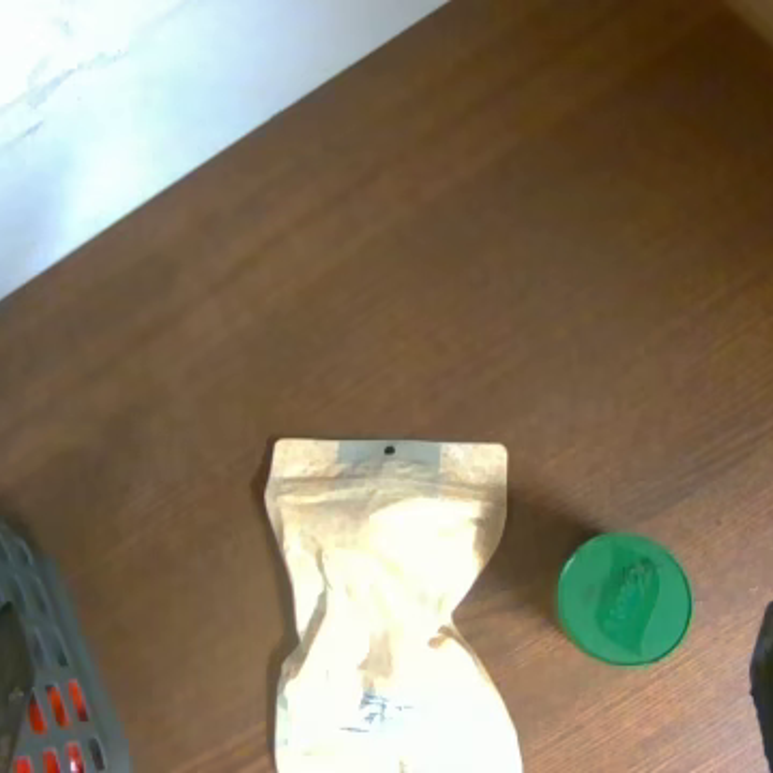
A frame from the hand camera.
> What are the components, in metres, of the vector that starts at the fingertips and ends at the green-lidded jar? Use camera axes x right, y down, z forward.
(0.114, 0.074, 0.252)
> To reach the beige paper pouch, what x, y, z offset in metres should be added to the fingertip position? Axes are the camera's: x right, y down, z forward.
(-0.009, 0.040, 0.337)
